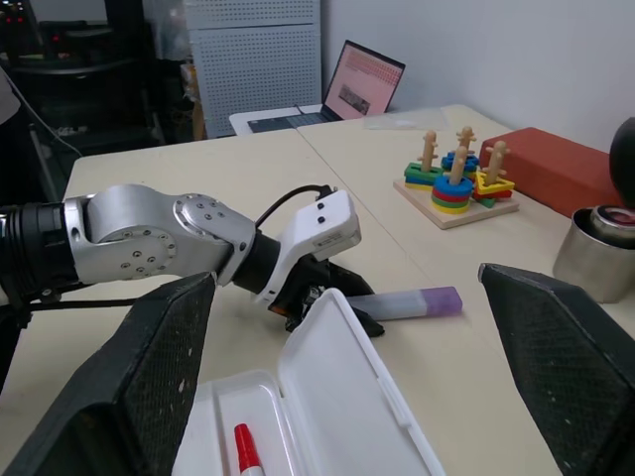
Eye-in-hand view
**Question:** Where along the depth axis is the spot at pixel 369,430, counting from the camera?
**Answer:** approximately 21.2 cm

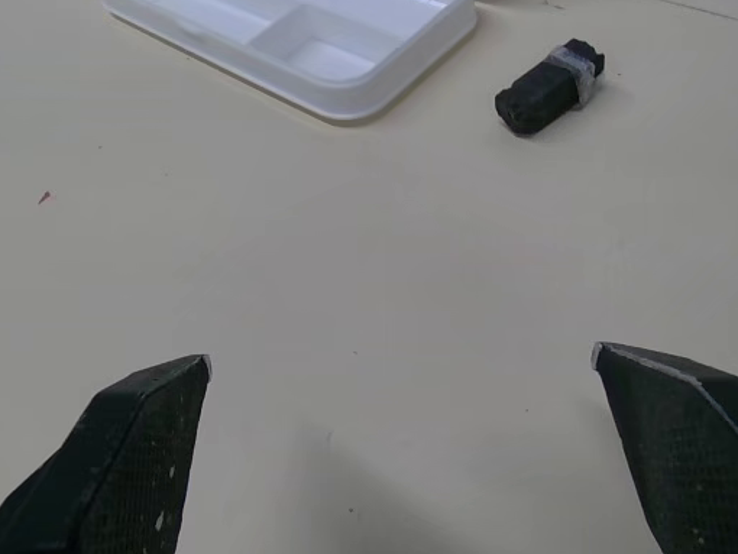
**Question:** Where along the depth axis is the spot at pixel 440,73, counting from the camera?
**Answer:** approximately 23.7 cm

